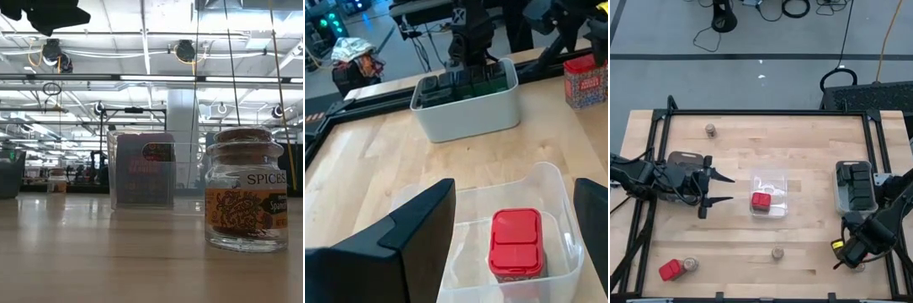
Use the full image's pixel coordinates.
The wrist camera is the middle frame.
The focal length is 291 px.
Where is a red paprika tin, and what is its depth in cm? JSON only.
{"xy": [517, 243], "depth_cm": 25.9}
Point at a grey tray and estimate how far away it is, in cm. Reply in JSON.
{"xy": [468, 111], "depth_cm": 50.2}
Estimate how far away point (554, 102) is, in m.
0.572
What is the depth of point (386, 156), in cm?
55.7
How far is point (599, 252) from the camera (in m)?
0.086
